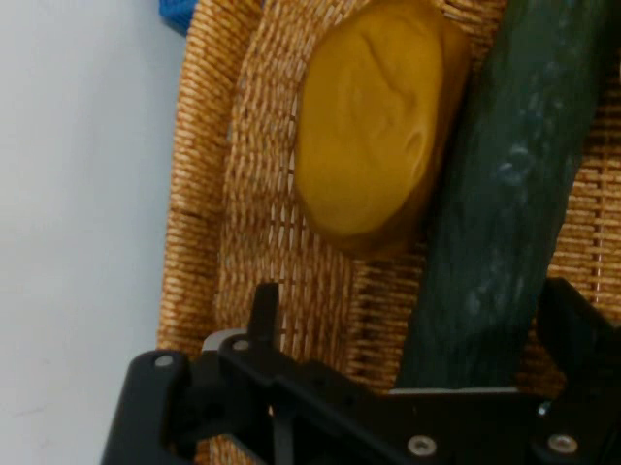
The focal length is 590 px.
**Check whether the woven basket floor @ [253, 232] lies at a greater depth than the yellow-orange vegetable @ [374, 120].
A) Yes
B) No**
A

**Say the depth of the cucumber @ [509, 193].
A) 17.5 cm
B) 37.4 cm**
A

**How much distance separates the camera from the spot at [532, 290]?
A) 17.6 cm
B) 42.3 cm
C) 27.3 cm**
A

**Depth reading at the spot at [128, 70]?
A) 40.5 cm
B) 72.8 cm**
A

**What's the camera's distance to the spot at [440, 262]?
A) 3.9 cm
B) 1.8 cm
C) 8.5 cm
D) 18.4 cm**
D

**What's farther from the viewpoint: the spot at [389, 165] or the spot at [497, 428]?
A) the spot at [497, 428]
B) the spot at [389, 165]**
B

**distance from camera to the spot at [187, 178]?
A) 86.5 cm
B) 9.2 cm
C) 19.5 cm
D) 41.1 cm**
C

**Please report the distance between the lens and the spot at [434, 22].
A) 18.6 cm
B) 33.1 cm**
A

